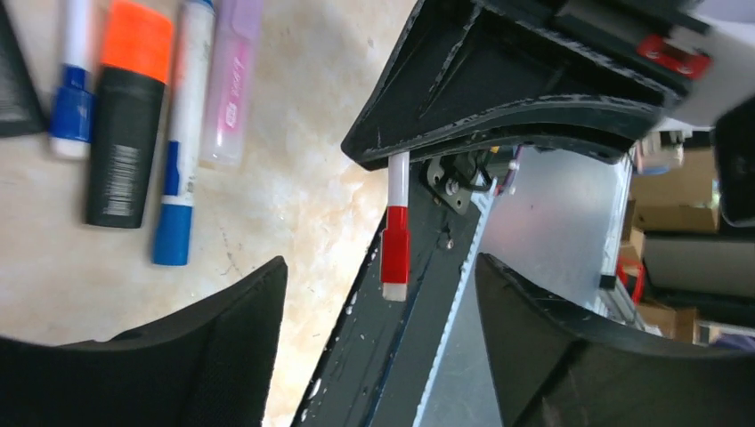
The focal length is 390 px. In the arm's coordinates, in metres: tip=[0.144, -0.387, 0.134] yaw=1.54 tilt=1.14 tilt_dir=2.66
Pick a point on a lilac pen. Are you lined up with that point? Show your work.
Lilac pen: pixel (237, 28)
Going straight down, the gripper lands at: (251, 257)
Gap right in the image ≈ -0.024 m
Gap up in the image ≈ 0.127 m
Image right, in the arm's axes = (cos(yaw), sin(yaw)) = (cos(1.54), sin(1.54)) = (0.031, 1.000)
Image up, in the arm's axes = (-sin(yaw), cos(yaw)) = (-1.000, 0.031)
Move = gap right · image right + gap up · image up = -0.024 · (0.031, 1.000) + 0.127 · (-1.000, 0.031) = (-0.128, -0.020) m
Target = tip + move = (0.144, -0.387) + (-0.128, -0.020) = (0.016, -0.407) m
Distance to move = √((-0.128)² + (-0.020)²) = 0.130 m
Lined up (within 0.02 m)? 0.130 ≥ 0.02, so no
